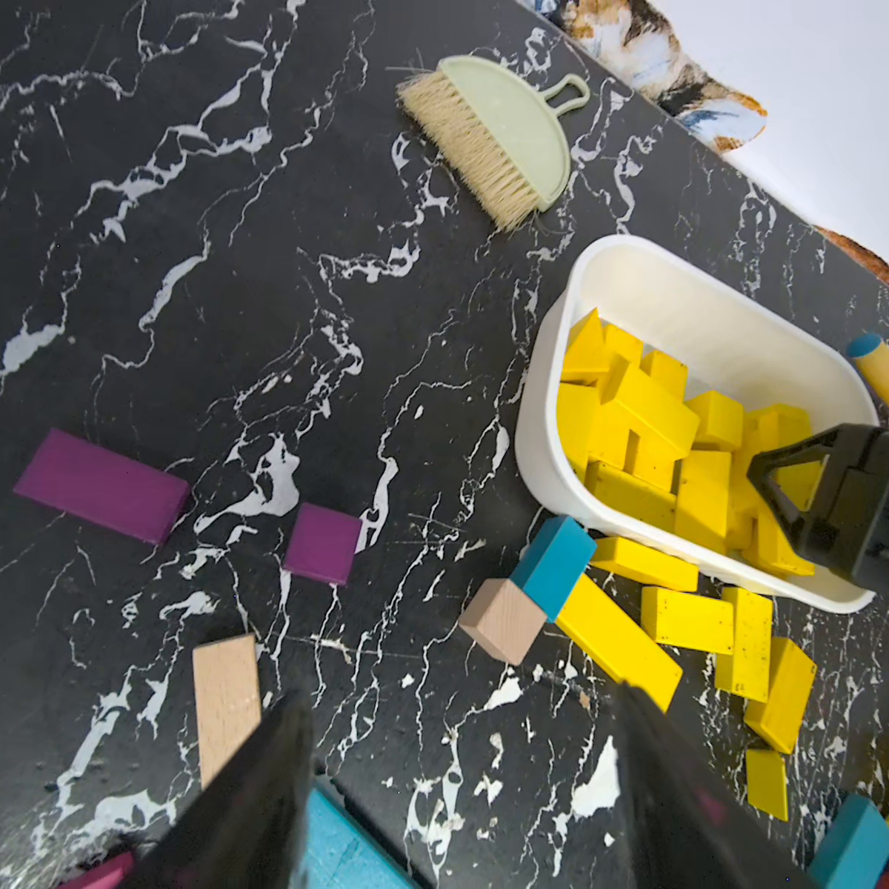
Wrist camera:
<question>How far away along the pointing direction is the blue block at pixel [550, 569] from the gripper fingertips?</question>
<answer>146 mm</answer>
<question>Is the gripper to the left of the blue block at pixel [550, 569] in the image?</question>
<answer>Yes</answer>
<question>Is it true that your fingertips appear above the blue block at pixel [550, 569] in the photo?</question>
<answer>No</answer>
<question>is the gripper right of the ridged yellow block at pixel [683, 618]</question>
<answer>No</answer>
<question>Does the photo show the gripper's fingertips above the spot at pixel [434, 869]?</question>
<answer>Yes</answer>
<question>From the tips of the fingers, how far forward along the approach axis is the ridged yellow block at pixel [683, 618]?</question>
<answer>160 mm</answer>
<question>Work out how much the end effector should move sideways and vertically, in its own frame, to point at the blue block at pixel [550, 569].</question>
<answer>Right: 44 mm / down: 94 mm</answer>
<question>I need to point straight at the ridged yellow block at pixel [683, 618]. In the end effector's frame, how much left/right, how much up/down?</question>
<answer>Right: 131 mm / down: 143 mm</answer>
